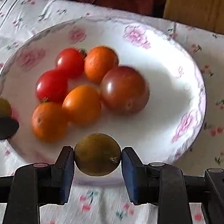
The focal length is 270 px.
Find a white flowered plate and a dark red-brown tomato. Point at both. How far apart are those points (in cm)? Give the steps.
White flowered plate: at (166, 57), depth ≈ 26.0 cm
Dark red-brown tomato: at (124, 90), depth ≈ 21.4 cm
Gap across the image ≈ 5.7 cm
Depth gap = 26.0 − 21.4 = 4.6 cm
Straight-line distance = √(gap across the image² + depth gap²) = √(5.7² + 4.6²) = 7.3 cm
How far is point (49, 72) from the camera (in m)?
0.24
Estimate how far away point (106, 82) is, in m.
0.22
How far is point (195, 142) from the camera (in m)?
0.22
